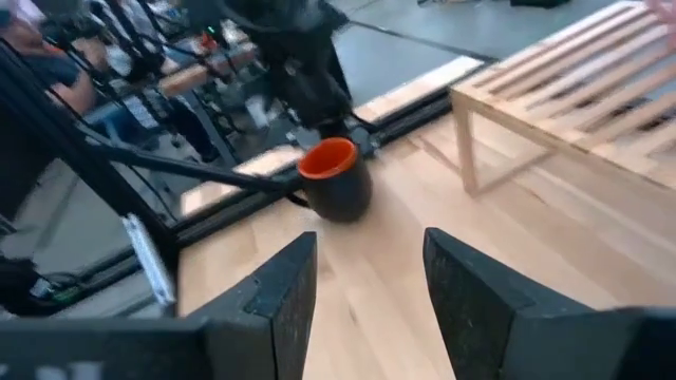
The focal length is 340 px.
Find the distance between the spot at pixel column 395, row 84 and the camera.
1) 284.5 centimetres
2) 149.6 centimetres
1
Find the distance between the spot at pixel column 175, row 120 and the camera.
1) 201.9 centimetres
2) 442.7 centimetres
1
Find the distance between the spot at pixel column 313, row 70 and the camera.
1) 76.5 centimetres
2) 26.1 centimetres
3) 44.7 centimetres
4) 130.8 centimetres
3
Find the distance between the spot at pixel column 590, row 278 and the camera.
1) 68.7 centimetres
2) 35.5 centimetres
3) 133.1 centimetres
2
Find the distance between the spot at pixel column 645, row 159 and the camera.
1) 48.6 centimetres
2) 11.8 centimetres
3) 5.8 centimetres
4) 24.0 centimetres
4
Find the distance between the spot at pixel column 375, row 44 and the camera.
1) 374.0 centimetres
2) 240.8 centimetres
1
